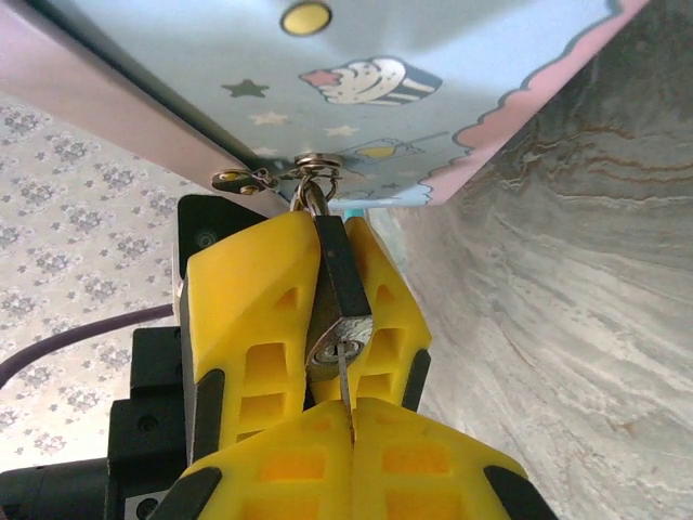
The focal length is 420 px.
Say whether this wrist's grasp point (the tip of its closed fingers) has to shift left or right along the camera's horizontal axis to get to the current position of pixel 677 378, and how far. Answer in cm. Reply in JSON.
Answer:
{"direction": "right", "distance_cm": 8.1}

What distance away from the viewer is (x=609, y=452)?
5.41 inches

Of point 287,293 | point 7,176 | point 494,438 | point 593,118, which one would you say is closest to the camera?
point 287,293

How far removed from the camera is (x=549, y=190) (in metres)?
0.140

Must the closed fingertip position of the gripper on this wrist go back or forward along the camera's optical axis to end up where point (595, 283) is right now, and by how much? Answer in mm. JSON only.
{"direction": "forward", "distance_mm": 34}

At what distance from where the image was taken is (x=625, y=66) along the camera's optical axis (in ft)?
0.329

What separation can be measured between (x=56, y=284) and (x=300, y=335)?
717 millimetres

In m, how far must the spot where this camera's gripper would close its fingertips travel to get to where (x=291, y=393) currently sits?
0.015

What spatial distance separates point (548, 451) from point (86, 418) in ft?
2.355

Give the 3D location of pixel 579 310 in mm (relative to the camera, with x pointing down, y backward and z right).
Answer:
(17, -137, 76)

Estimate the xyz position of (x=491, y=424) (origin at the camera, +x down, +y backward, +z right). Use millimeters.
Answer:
(94, -239, 81)

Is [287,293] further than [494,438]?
No

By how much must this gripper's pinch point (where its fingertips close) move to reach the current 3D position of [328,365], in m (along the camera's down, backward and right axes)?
(-0.012, 0.000, -0.005)

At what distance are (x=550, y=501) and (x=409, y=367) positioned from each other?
13.4cm

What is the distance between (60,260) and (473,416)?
663 mm

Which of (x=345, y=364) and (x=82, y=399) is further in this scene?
(x=82, y=399)

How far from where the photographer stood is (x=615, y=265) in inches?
4.62

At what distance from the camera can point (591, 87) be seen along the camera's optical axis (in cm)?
11.2

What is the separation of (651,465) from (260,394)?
0.113m

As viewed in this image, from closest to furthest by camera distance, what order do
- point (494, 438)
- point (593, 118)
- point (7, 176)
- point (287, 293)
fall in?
point (287, 293), point (593, 118), point (494, 438), point (7, 176)

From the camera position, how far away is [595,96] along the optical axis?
112 millimetres

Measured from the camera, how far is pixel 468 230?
0.214m

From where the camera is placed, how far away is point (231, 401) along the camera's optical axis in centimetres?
9.4

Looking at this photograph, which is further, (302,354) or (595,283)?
(595,283)

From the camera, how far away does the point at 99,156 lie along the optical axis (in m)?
0.655

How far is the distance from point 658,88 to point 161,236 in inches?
26.96

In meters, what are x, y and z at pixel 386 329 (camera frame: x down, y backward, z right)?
(0.017, -0.100, 0.009)
